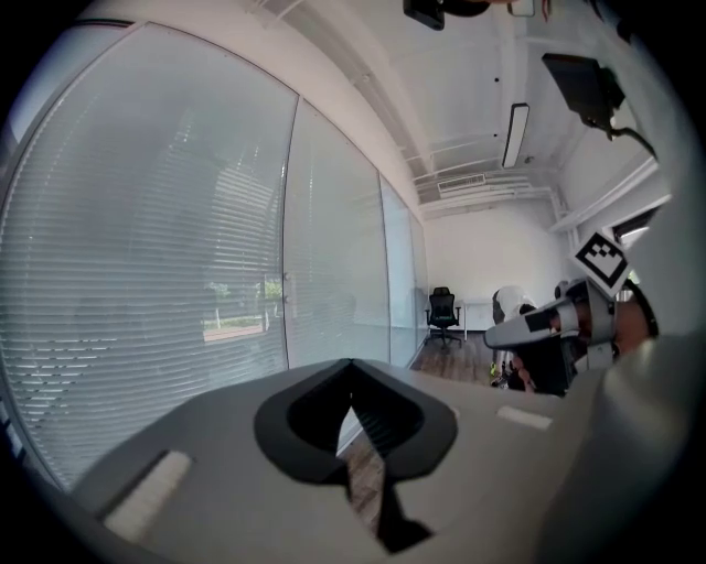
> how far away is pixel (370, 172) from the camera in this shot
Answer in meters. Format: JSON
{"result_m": 1.20}
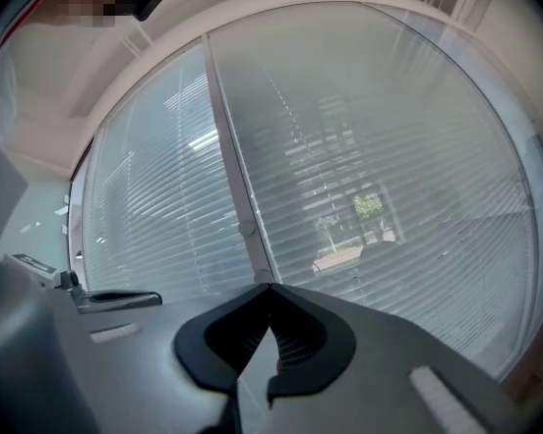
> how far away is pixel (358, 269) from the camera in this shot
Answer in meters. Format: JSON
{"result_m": 0.21}
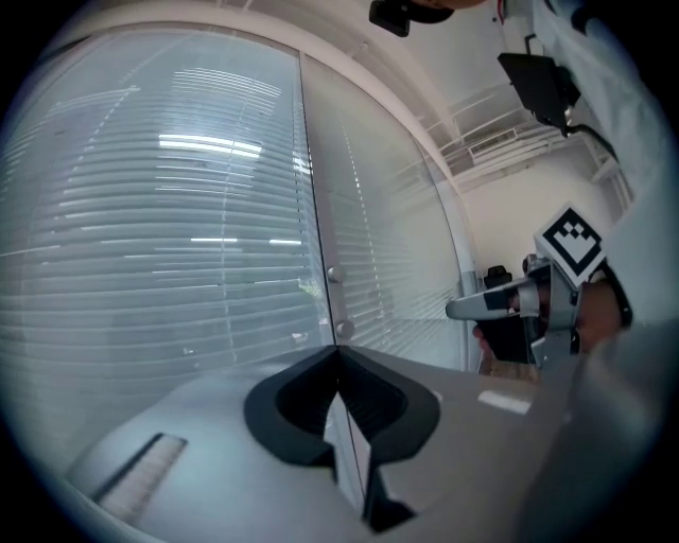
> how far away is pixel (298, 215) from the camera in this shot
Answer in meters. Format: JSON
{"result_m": 0.23}
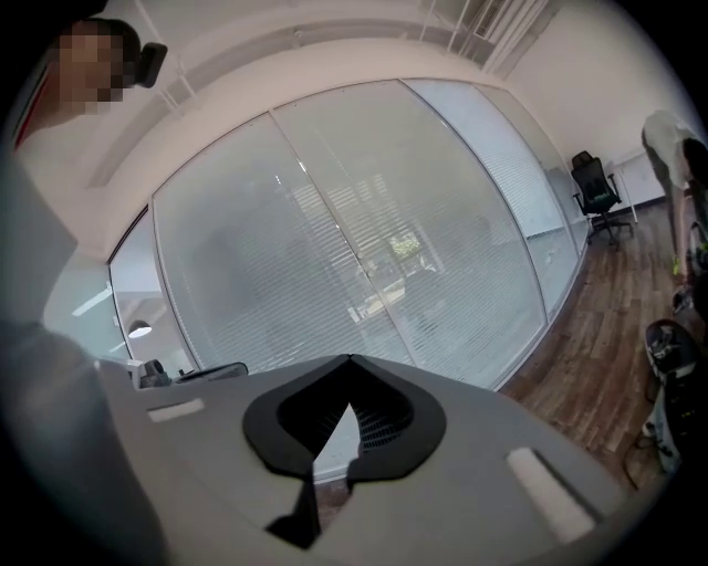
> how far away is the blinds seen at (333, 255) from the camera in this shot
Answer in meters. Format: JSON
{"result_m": 0.65}
